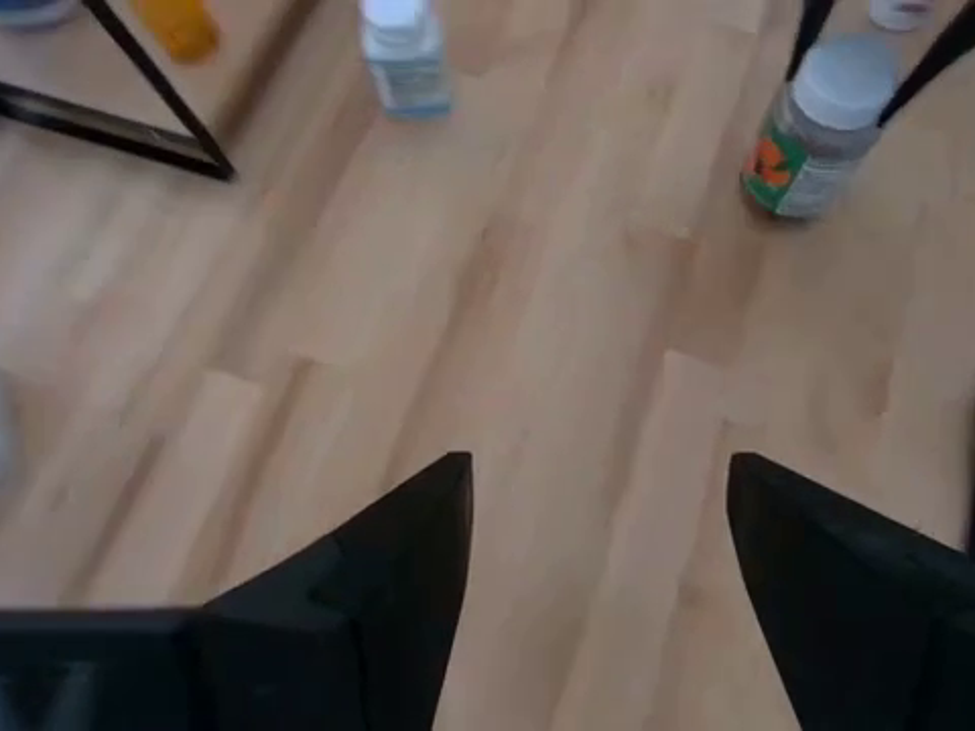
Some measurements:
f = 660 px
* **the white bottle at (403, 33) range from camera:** 406 millimeters
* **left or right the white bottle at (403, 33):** left
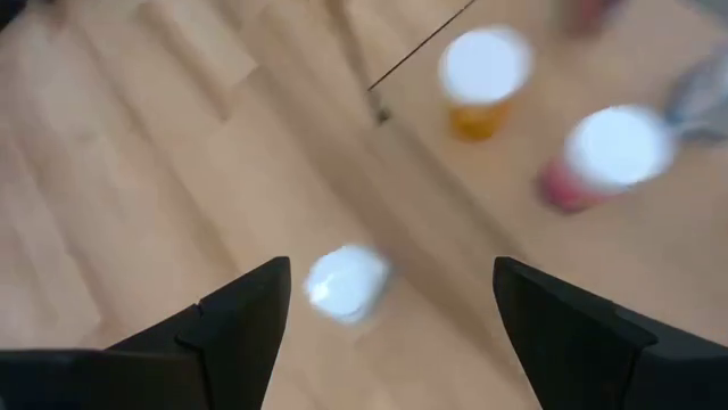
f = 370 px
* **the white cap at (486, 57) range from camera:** 201 millimeters
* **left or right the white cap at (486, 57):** right
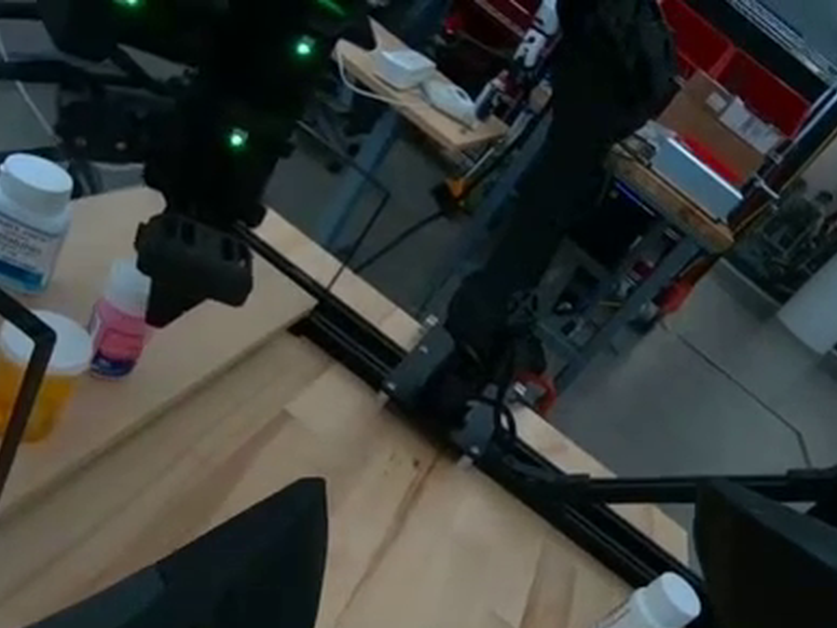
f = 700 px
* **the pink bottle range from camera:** 445 millimeters
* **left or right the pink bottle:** left
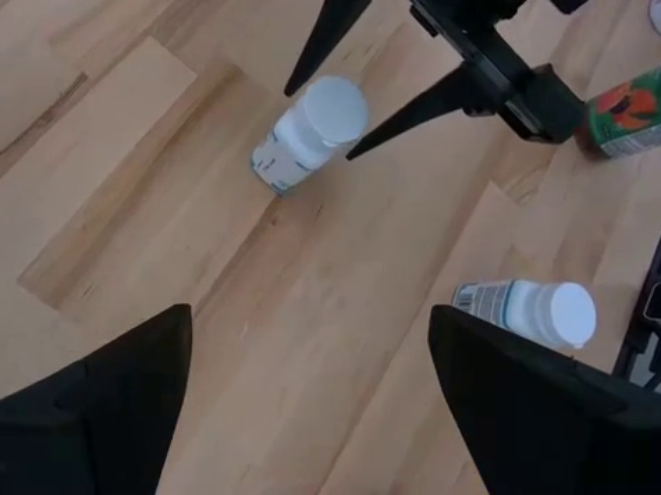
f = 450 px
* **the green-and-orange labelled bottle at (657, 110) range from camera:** 361 millimeters
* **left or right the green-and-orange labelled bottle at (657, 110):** right
